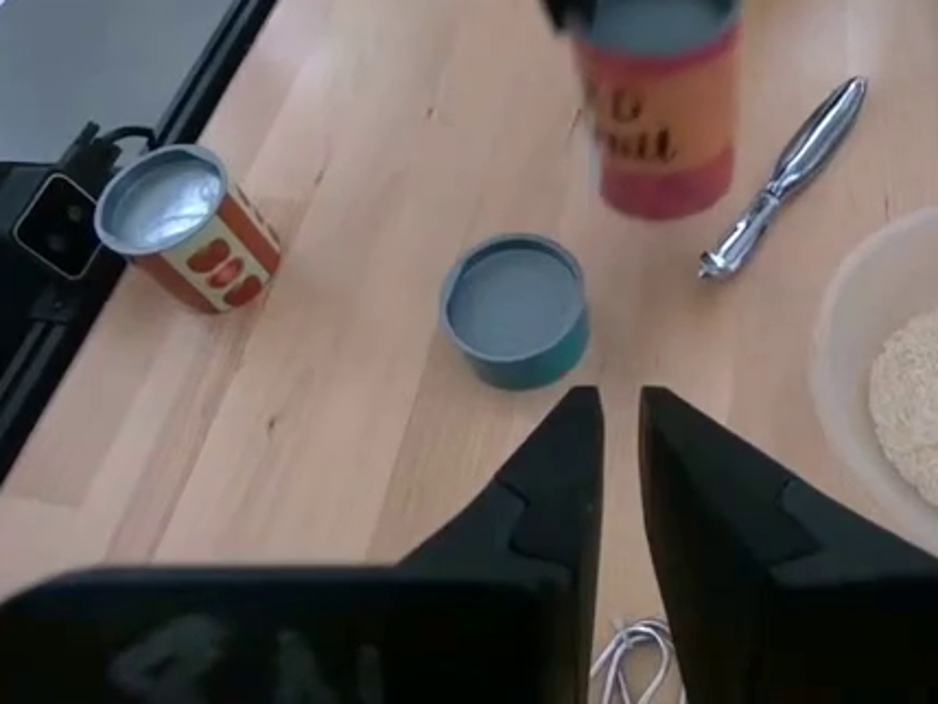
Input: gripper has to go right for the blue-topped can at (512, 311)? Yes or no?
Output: no
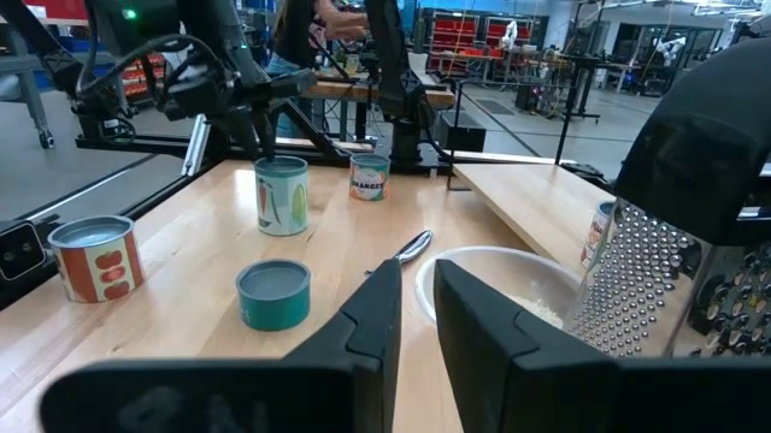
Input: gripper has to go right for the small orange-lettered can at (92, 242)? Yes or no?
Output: no
